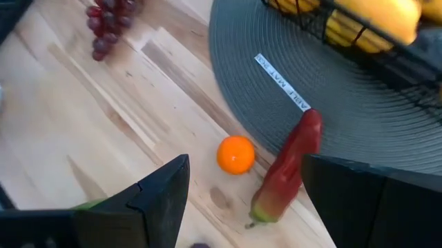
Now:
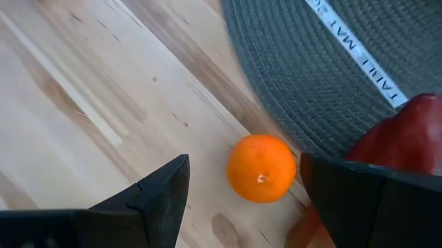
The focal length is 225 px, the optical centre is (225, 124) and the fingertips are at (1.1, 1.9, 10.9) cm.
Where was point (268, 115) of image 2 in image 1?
[240, 125]
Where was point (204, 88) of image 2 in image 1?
[203, 111]
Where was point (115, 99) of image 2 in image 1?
[152, 120]
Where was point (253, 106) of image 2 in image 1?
[231, 120]
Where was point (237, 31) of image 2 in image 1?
[221, 78]
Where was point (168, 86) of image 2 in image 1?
[183, 111]
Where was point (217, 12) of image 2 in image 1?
[210, 68]
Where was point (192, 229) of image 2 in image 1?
[199, 199]
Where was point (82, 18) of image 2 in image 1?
[133, 74]
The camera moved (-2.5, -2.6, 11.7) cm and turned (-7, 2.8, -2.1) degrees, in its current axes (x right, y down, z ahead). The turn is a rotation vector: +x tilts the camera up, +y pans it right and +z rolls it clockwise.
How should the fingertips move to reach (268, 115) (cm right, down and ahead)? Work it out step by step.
Match in image 1: (240, 125)
Lens distortion: small
Without the rotation = (240, 125) rotated by (7, -2.8, 2.1) degrees = (229, 98)
Parallax in x = 229 - 268 = -39 px
Pixels from centre = 229 - 225 = 4 px
Depth = (focal length * move right - pixels from centre * move ahead) / parallax = (225 * (-2.5) - 4 * 11.7) / (-39) = (-562.5 - 46.8) / (-39) = -609.3 / (-39) = 15.6 cm
Right of the camera = (x - centre x) * depth / focal length = (268 - 225) * 15.6 / 225 = 3.0 cm
Down from the camera = (y - centre y) * depth / focal length = (115 - 124) * 15.6 / 225 = -0.6 cm
Offset = (right, down, depth) - fingertips = (3.0, -0.6, 15.6) - (1.1, 1.9, 10.9) = (1.9, -2.5, 4.7) cm
Would the fingertips close on that exact spot? no
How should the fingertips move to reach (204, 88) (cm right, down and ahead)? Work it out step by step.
Match in image 1: (203, 111)
Lens distortion: small, but the parallax is too slight for a reliable depth
Estimated depth ~ 16.9 cm
Right of the camera = (x - centre x) * depth / focal length = (204 - 225) * 16.9 / 225 = -1.6 cm
Down from the camera = (y - centre y) * depth / focal length = (88 - 124) * 16.9 / 225 = -2.7 cm
Offset = (right, down, depth) - fingertips = (-1.6, -2.7, 16.9) - (1.1, 1.9, 10.9) = (-2.7, -4.6, 6.0) cm
Would the fingertips close on that exact spot? no
